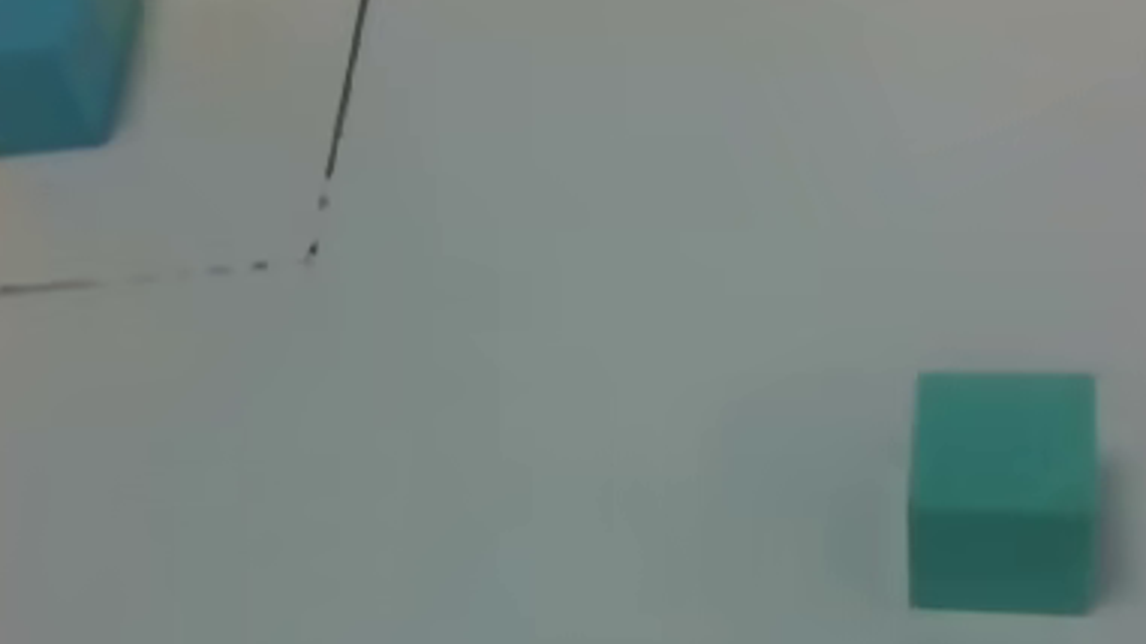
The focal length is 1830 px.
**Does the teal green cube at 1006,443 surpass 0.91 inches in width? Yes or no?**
Yes

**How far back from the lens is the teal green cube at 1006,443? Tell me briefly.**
Maybe 15.8 inches.

